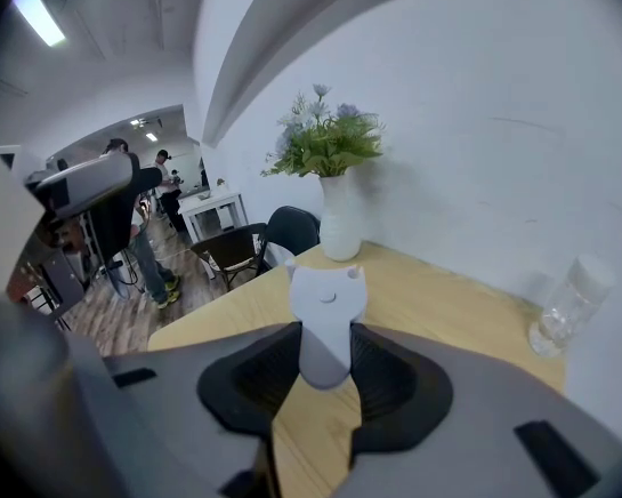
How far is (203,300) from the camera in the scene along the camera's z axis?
140.8 centimetres

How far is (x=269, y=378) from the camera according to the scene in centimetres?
7.8

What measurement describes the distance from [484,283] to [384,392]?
1.143 feet

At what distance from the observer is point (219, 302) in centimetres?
37.1

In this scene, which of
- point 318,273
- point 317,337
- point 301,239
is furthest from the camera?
point 301,239

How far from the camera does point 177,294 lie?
148.7 cm

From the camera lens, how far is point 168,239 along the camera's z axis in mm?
3003

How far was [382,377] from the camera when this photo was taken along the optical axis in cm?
7.0

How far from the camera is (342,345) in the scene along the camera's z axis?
0.334 ft

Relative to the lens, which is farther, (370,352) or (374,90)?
(374,90)

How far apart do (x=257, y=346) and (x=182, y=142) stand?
215.45 inches

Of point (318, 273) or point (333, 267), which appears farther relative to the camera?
point (333, 267)

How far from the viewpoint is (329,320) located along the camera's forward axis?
0.109 metres

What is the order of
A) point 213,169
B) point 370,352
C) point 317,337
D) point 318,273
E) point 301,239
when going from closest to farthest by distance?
point 370,352, point 317,337, point 318,273, point 301,239, point 213,169

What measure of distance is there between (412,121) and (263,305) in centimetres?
46.6

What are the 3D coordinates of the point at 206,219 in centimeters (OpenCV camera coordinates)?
(-205.1, -54.8, 311.1)

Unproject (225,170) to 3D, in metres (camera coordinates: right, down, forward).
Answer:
(-1.003, -0.888, 1.806)

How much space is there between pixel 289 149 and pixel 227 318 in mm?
347

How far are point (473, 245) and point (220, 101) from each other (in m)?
1.502

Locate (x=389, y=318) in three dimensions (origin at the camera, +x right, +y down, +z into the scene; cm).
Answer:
(12.7, 11.5, 25.5)

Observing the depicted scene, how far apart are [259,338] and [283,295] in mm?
274

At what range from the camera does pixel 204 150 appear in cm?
216.9

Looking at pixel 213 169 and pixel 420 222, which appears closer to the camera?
pixel 420 222
